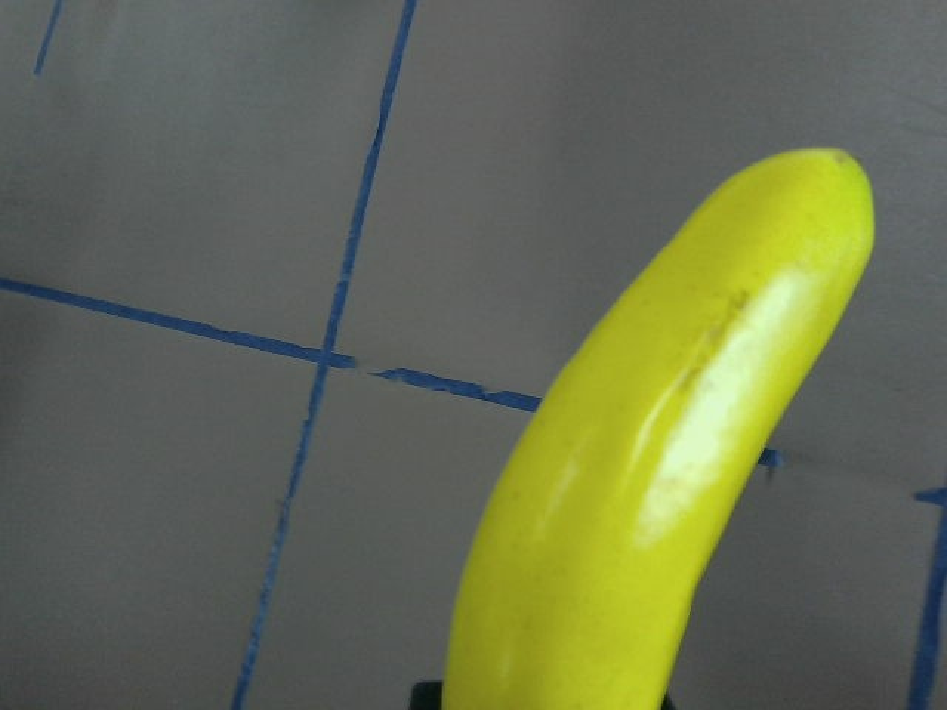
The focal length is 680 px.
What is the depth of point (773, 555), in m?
0.382
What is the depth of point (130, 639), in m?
0.521
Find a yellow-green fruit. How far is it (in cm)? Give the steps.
Location: (619, 487)
Edges: (552, 387), (746, 478)
Apparent size = √((746 - 552)² + (478 - 387)²) = 214 px
Physical size ≈ 4.0 cm
Distance = focal length × physical size / apparent size = 680 × 4.0 / 214 = 12.7 cm
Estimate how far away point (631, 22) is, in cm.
46.3
